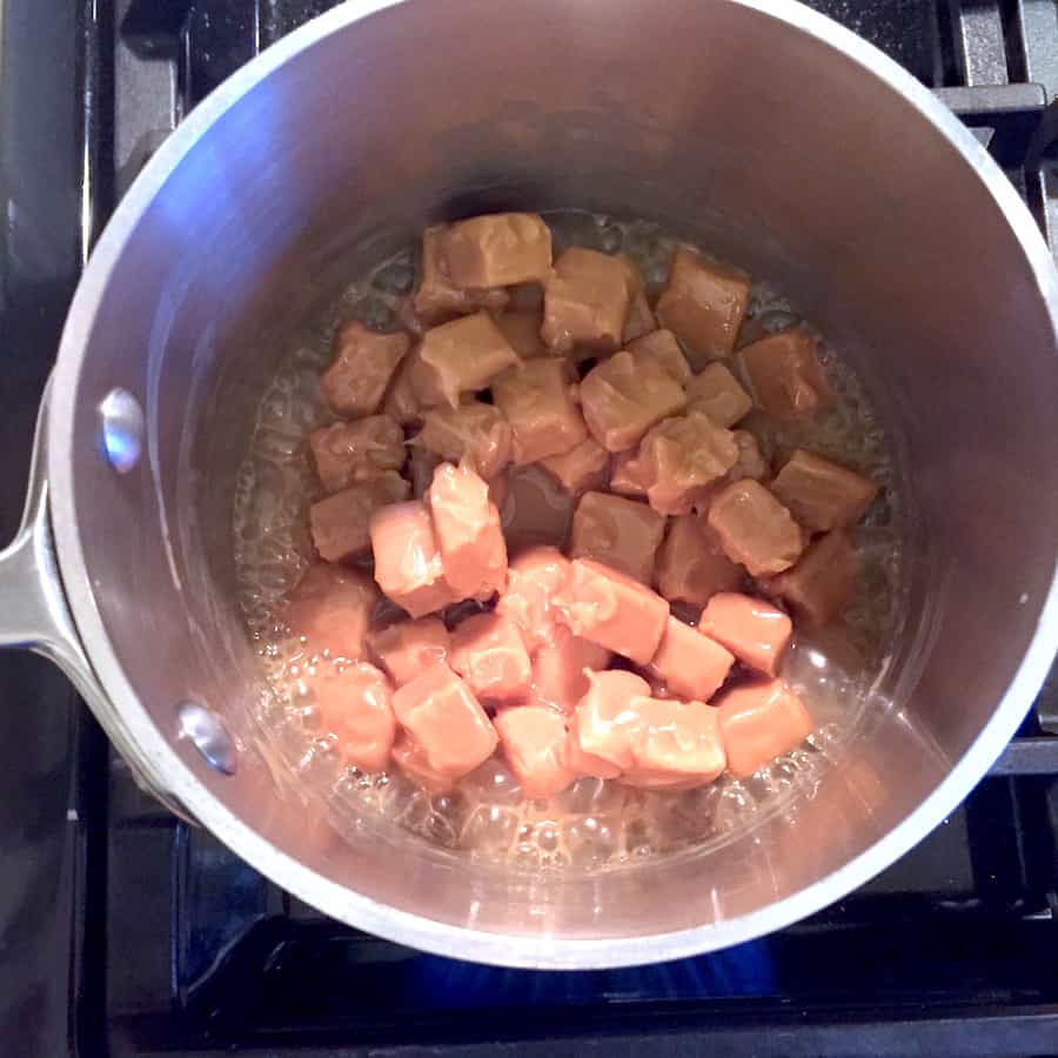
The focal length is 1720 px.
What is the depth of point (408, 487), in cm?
33.2
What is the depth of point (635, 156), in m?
0.317
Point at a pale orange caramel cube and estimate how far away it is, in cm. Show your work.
Position in the image: (467, 531)
Endpoints: (449, 463), (483, 598)
Size in the image = √((483 − 449)² + (598 − 463)²) = 139 px
Real size ≈ 2.5 cm
Depth = focal length × real size / size in the image = 1720 × 2.5 / 139 = 30.9 cm
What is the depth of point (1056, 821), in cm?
30.4
